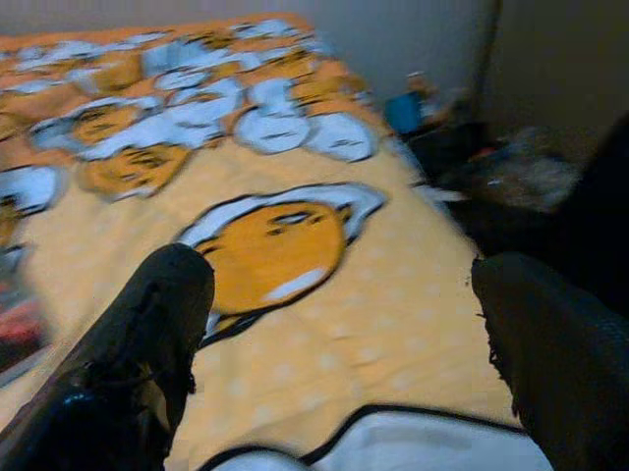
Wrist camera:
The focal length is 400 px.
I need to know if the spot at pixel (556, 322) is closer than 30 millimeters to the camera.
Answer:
nope
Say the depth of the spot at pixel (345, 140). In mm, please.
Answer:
491
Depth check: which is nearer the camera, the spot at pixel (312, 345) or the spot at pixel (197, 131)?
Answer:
spot at pixel (312, 345)
